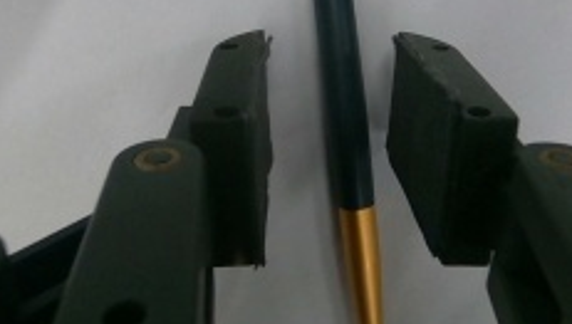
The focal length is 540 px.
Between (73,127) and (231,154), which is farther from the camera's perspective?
(73,127)

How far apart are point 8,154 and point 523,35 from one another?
108mm

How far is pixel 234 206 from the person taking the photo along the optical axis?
0.079 metres

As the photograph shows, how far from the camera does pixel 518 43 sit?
0.109m

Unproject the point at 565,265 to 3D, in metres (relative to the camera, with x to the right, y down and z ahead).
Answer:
(0.031, 0.011, 0.059)

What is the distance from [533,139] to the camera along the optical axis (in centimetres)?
11.4

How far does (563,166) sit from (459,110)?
16 millimetres

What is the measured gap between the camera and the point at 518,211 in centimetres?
7.2

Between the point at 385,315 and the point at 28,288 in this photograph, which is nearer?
the point at 28,288

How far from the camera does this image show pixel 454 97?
7.6 cm

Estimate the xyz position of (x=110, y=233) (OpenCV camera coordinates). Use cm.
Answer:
(-2.0, 0.8, 6.2)

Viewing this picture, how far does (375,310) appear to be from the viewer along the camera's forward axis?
115mm

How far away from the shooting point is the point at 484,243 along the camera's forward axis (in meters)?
0.083

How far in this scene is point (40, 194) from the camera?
0.111m

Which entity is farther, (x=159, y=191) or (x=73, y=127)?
(x=73, y=127)

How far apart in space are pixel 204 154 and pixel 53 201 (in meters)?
0.052

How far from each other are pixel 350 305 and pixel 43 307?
71mm

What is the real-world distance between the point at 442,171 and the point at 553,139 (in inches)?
1.94

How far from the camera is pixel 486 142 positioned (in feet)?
0.244

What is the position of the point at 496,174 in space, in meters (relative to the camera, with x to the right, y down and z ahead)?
(0.030, 0.002, 0.077)
